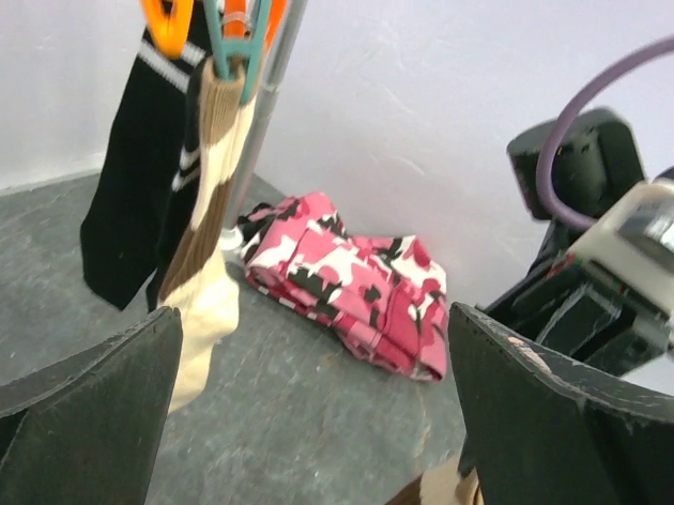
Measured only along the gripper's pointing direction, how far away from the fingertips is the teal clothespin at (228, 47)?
11.1 cm or so.
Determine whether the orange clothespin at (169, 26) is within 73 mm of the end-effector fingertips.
no
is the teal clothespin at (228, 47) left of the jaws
yes
